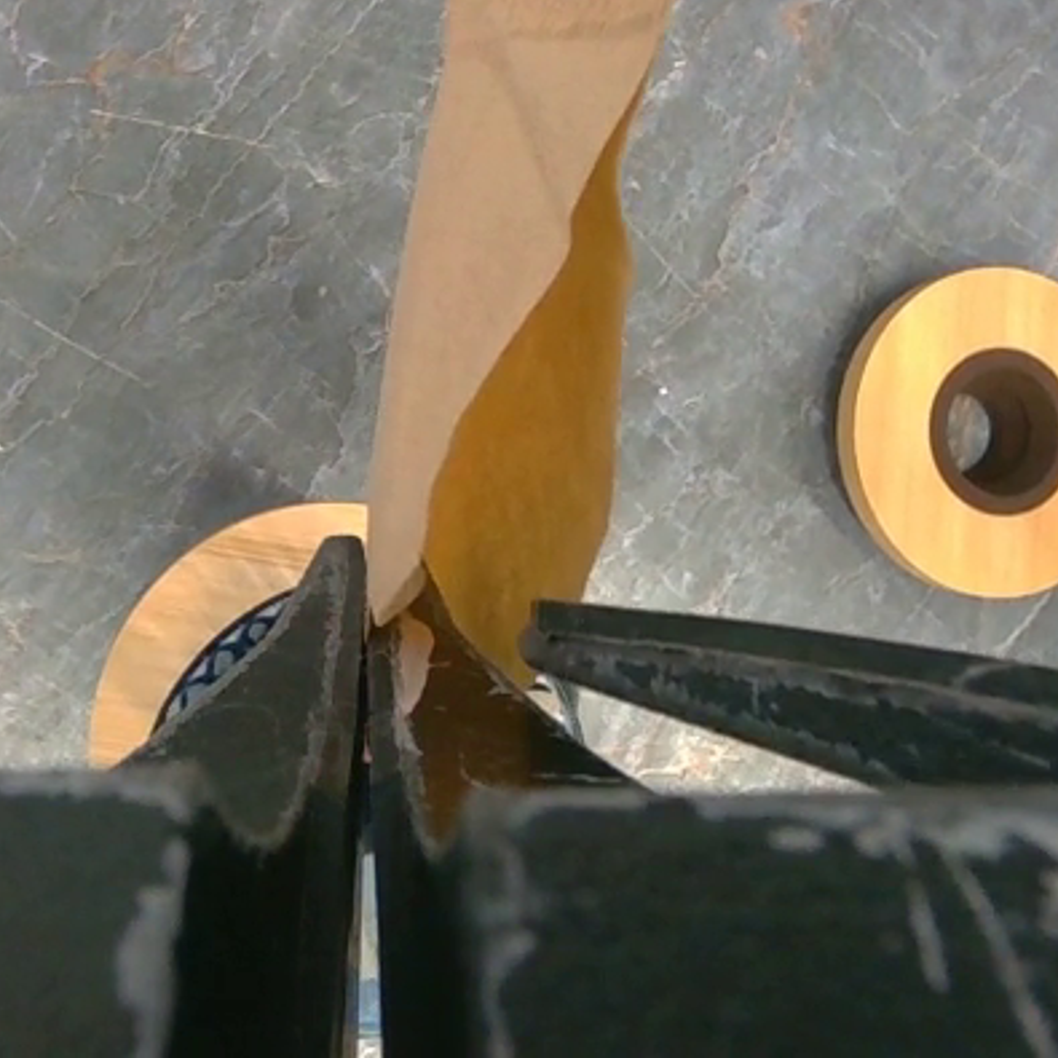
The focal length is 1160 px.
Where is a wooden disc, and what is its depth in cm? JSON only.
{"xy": [1000, 523], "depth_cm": 41.7}
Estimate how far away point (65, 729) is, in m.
0.38
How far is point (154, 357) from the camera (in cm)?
38.9
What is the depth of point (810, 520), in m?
0.43
